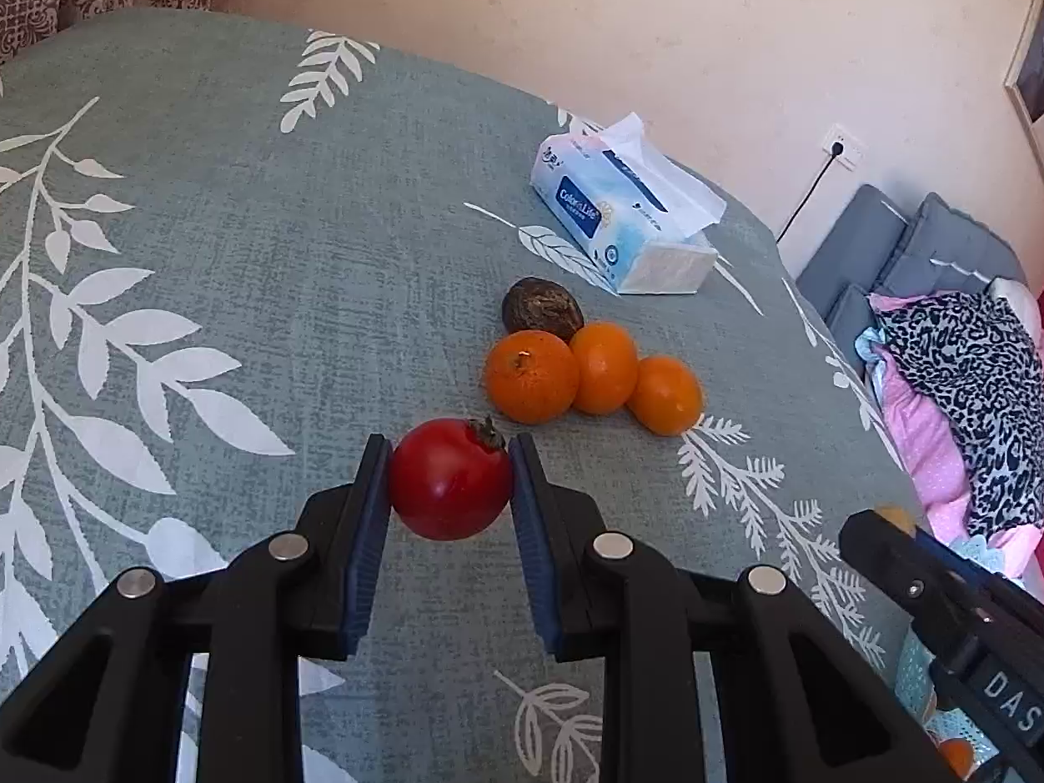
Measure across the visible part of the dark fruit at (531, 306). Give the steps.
True span ≈ 4.0 cm
Opposite edges: (503, 301), (582, 316)
Apparent span = sqrt((582 - 503)^2 + (316 - 301)^2) = 80 px
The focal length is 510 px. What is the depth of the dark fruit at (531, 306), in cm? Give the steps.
Distance = focal length * true span / apparent span = 510 * 4.0 / 80 = 25.5 cm
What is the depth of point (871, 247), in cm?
118.6
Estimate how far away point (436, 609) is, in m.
0.146
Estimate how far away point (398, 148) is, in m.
0.346
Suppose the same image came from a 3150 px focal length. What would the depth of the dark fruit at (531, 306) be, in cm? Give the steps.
Distance = focal length * true span / apparent span = 3150 * 4.0 / 80 = 157.5 cm
